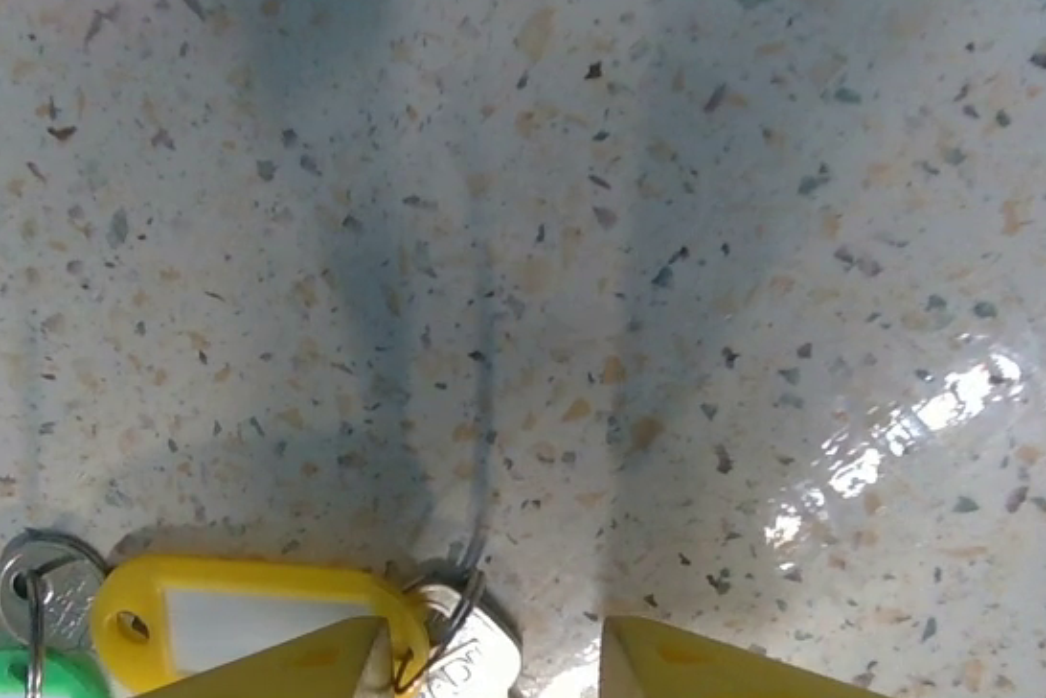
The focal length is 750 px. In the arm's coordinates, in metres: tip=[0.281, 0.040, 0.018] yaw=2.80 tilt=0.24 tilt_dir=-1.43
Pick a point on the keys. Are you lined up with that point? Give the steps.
Keys: at (244, 622)
Where the gripper would land: (503, 620)
Gap right in the picture ≈ -0.036 m
Gap up in the picture ≈ -0.003 m
Picture right, in the arm's axes = (cos(yaw), sin(yaw)) = (cos(2.80), sin(2.80)) = (-0.942, 0.335)
Picture up, in the arm's axes = (-sin(yaw), cos(yaw)) = (-0.335, -0.942)
Move = gap right · picture right + gap up · picture up = -0.036 · (-0.942, 0.335) + (-0.003) · (-0.335, -0.942) = (0.035, -0.009) m
Target = tip + move = (0.281, 0.040) + (0.035, -0.009) = (0.316, 0.031) m
Distance to move = √(0.035² + (-0.009)²) = 0.036 m
Lined up (within 0.02 m)? 0.036 ≥ 0.02, so no
